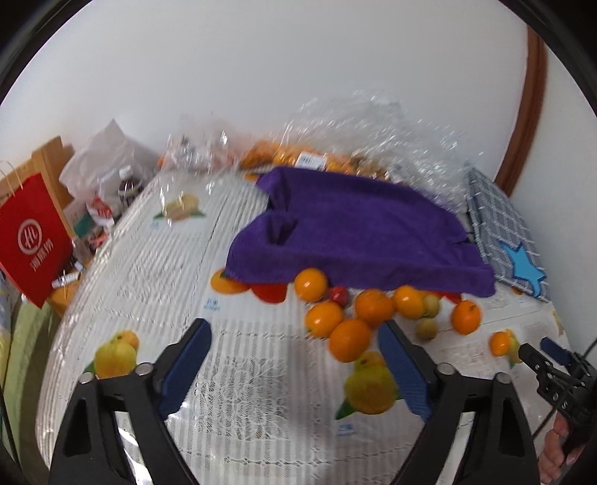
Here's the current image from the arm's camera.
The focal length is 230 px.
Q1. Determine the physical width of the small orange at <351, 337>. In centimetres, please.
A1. 4.0 cm

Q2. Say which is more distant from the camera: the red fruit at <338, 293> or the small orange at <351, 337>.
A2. the red fruit

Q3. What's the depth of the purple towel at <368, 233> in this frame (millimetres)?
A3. 322 mm

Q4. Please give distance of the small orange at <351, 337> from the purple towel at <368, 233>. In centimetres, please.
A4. 18.6 cm

